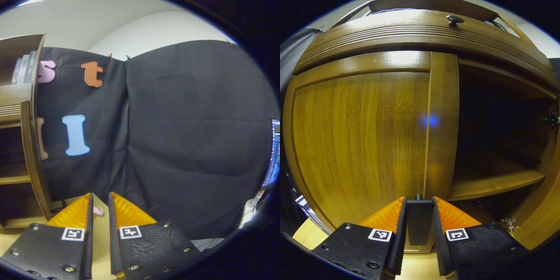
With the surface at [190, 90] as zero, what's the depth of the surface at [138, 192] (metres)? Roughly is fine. 0.31 metres
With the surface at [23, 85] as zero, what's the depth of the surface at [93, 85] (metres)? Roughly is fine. 0.56 metres
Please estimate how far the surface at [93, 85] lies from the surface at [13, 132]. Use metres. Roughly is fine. 0.66 metres
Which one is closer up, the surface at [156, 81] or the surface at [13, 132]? the surface at [13, 132]
